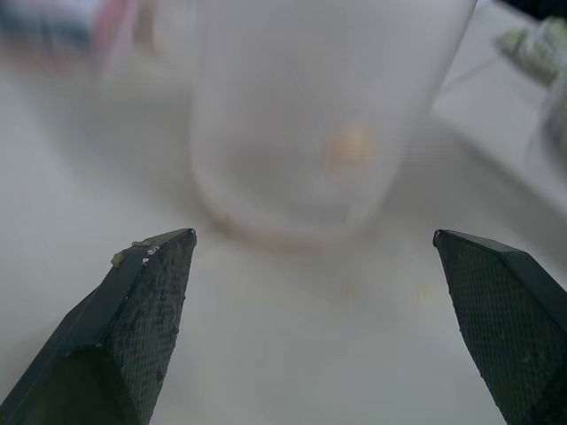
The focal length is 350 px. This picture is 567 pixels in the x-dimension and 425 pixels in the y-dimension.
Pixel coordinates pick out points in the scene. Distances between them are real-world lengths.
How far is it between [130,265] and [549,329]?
7.7cm

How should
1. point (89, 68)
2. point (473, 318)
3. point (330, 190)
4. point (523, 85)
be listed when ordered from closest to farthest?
point (473, 318) → point (330, 190) → point (89, 68) → point (523, 85)

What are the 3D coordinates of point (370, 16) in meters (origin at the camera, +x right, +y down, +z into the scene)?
(0.029, -0.067, 0.118)

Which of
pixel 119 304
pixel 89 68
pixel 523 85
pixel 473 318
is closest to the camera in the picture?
pixel 119 304

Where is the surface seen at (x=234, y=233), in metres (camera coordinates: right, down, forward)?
(-0.031, 0.013, 0.210)

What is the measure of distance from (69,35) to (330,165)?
216mm

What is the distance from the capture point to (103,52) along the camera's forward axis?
25.7cm

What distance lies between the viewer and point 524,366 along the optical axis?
2.54 inches

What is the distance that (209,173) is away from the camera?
7.37 inches

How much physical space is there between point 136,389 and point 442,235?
0.272 ft

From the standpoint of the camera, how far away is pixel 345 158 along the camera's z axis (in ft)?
0.534

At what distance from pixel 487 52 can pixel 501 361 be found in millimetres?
501

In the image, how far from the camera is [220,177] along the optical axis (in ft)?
0.602

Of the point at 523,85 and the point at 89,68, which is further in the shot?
the point at 523,85

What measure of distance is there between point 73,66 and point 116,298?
0.282 m

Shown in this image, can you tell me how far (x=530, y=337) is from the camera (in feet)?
0.207

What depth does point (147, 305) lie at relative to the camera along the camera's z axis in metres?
0.067

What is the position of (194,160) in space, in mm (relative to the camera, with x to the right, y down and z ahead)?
(-51, -29, 194)

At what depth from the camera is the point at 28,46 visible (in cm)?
25.4

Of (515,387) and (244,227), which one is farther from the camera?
(244,227)

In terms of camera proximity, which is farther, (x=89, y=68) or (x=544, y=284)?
(x=89, y=68)

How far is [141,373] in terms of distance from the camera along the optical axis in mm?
64

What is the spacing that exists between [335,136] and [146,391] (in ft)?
0.392
